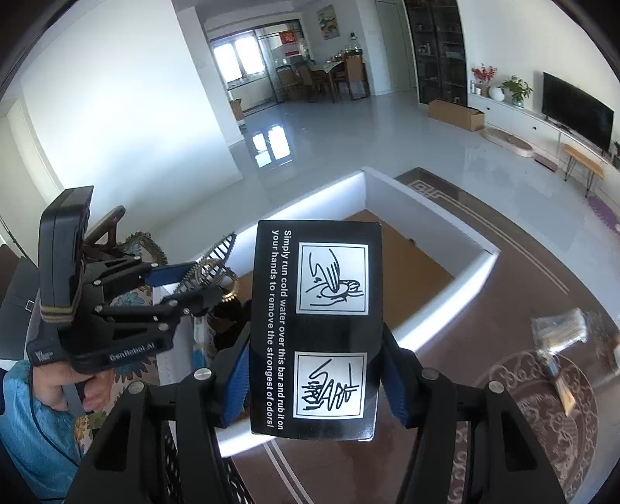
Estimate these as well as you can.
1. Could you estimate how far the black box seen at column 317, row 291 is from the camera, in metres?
Close to 0.091 m.
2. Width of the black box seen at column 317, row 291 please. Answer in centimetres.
It measures about 5.1 cm.
